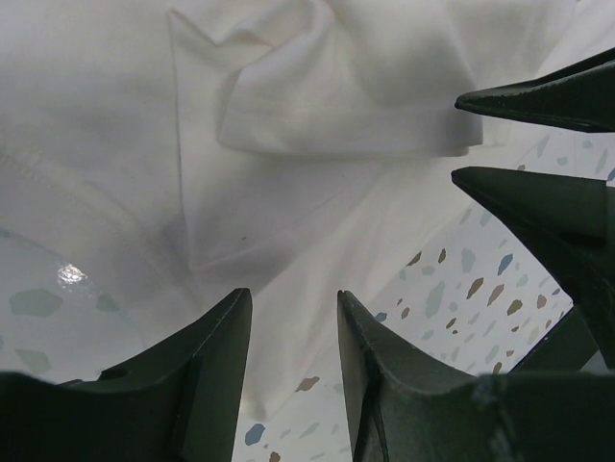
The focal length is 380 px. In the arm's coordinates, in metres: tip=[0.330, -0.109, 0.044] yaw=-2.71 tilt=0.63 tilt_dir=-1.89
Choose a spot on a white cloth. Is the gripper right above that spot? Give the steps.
White cloth: at (202, 148)
Where the gripper would land: (262, 260)
Error right in the picture ~ -0.023 m
Error up in the picture ~ 0.053 m
Picture right, in the arm's axes = (cos(yaw), sin(yaw)) = (cos(-2.71), sin(-2.71)) = (-0.908, -0.418)
Picture up, in the arm's axes = (-sin(yaw), cos(yaw)) = (0.418, -0.908)
Move = error right * picture right + error up * picture up = -0.023 * (-0.908, -0.418) + 0.053 * (0.418, -0.908) = (0.043, -0.039) m
Target = tip + move = (0.330, -0.109) + (0.043, -0.039) = (0.373, -0.148) m
Distance to move = sqrt(0.043**2 + (-0.039)**2) = 0.058 m
Lined up (within 0.02 m)? 0.058 >= 0.02, so no
